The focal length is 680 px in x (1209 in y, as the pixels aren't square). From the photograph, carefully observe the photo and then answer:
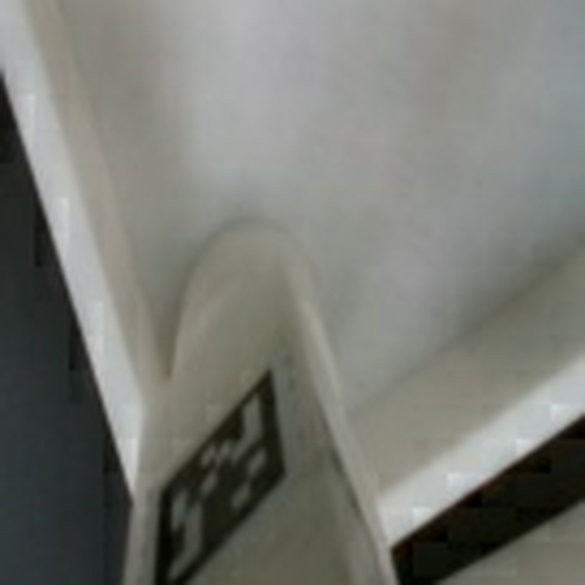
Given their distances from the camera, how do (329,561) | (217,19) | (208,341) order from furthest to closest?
(217,19) → (208,341) → (329,561)

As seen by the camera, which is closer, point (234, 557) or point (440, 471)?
point (234, 557)

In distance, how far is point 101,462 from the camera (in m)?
0.158

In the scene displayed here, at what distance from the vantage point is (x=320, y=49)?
0.483 ft

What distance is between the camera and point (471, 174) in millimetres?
156

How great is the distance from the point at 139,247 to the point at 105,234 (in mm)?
19

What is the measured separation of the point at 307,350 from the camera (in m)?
0.098

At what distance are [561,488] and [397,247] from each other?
0.183 feet

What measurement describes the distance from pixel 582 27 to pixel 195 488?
0.108 metres

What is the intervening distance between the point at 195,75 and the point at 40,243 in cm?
4.0

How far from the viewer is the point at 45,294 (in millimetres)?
150

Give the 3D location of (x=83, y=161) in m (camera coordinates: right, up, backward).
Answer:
(-0.040, 0.014, -0.128)

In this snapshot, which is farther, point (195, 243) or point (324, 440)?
point (195, 243)

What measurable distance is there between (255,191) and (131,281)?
29mm

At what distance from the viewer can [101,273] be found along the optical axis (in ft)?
0.398

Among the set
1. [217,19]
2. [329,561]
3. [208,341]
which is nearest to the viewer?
[329,561]

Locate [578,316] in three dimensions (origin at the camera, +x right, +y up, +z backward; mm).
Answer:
(60, -3, -148)

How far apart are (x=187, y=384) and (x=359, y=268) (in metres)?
0.052

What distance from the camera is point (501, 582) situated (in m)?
0.166

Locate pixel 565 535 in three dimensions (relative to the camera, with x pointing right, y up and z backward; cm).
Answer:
(6.6, -3.3, -16.8)

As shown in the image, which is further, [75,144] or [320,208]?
[320,208]

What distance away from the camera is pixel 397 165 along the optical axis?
15.3 centimetres

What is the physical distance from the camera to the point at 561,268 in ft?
0.529
